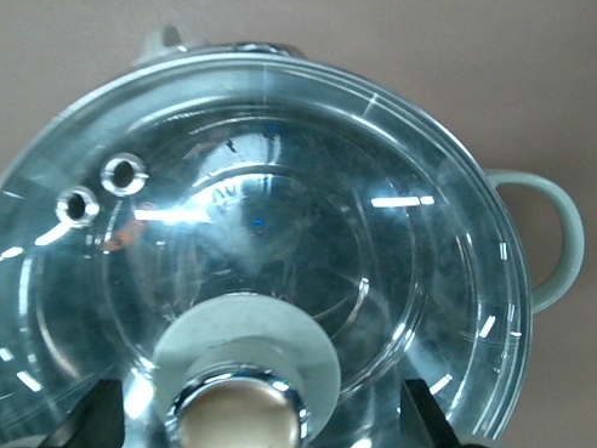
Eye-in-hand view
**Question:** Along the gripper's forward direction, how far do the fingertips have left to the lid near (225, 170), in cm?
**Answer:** ~3.9 centimeters

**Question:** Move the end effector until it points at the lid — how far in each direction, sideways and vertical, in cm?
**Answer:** left 1.8 centimeters, up 7.6 centimeters

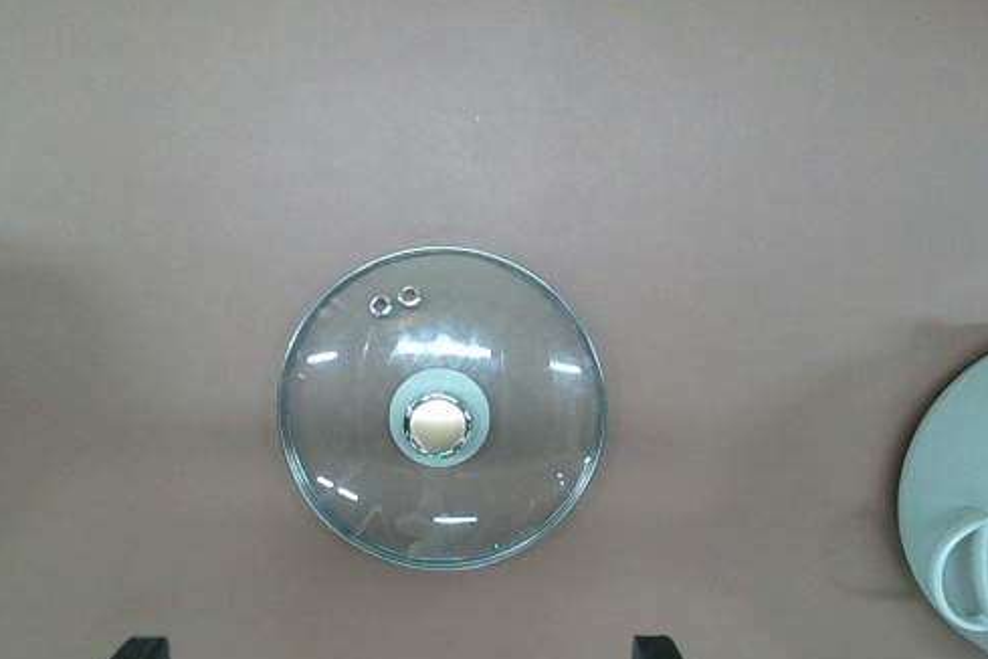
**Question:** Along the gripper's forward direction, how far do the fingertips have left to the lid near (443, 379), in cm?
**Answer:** ~38.5 centimeters

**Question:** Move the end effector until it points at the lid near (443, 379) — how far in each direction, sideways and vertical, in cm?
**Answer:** right 0.3 centimeters, up 1.4 centimeters

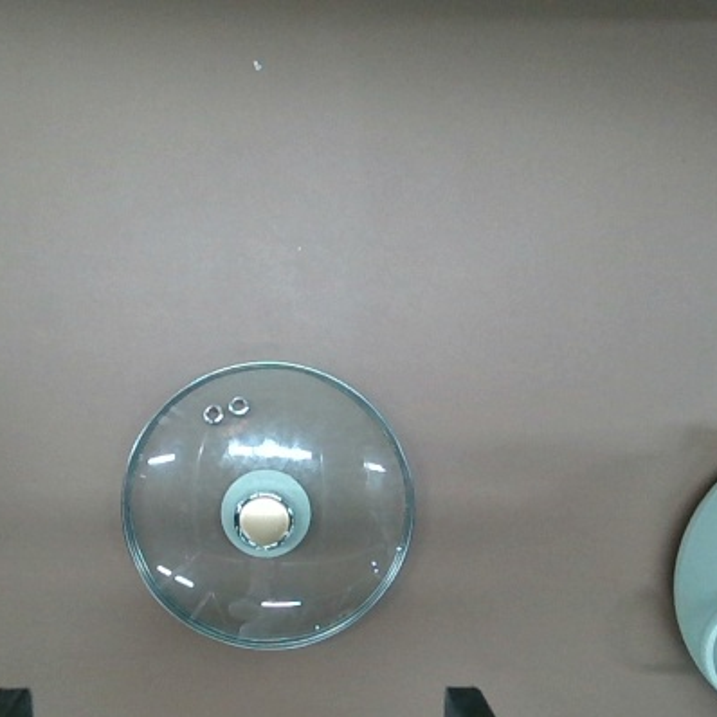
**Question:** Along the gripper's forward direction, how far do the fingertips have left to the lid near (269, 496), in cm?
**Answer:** ~37.5 centimeters

